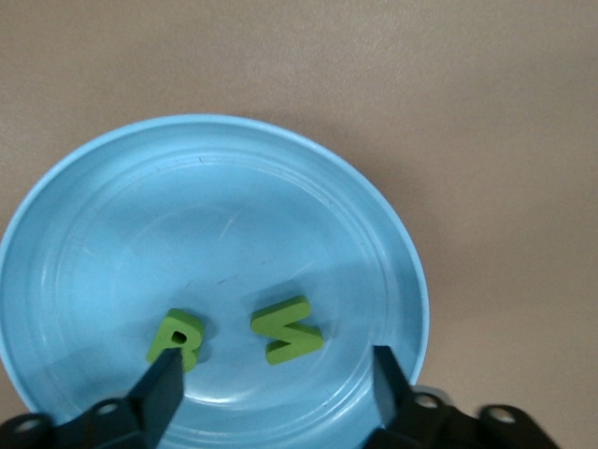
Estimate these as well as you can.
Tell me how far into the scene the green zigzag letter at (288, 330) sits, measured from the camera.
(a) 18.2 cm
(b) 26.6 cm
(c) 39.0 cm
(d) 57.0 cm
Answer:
a
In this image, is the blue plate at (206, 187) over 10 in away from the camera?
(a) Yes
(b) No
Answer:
b
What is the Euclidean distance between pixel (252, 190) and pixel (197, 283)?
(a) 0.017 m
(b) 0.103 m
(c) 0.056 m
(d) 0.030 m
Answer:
c
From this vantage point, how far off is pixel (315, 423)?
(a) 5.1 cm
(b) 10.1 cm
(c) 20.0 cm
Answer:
c
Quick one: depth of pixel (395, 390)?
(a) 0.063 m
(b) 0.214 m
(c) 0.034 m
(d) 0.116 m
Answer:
d
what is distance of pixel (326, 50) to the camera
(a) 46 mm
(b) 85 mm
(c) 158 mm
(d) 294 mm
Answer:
c
